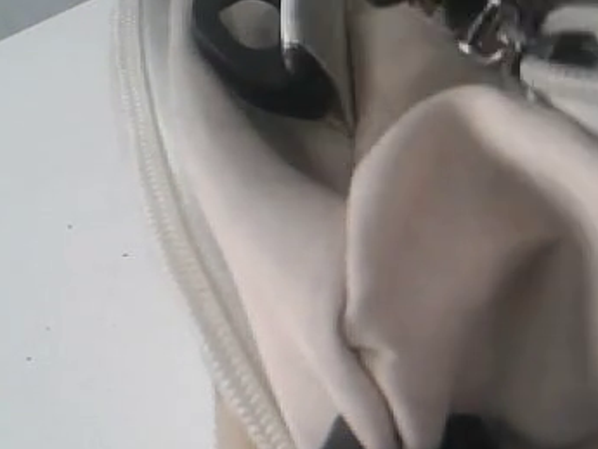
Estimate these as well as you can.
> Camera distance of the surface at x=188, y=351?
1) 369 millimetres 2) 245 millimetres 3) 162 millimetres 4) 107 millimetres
1
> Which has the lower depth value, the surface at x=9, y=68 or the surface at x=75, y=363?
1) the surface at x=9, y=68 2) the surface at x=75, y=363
2
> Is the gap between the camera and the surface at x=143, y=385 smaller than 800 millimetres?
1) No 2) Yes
2
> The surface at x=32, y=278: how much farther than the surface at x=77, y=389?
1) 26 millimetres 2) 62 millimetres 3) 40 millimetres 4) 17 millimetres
2
